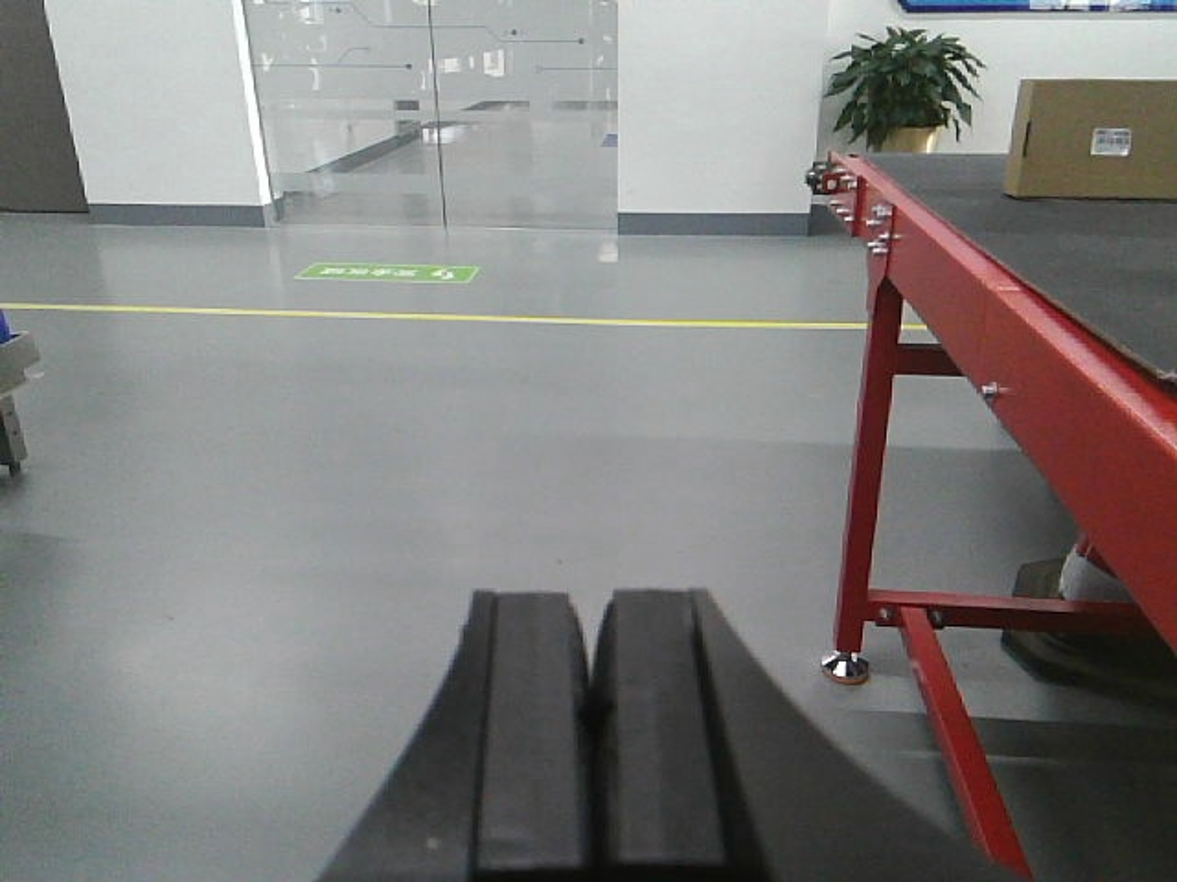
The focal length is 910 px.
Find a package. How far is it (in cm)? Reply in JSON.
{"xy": [1093, 138], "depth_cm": 125.0}
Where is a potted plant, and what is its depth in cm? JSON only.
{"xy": [909, 81], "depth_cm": 419.7}
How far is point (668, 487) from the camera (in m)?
2.135
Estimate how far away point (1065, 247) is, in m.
1.003
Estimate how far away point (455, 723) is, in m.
0.094
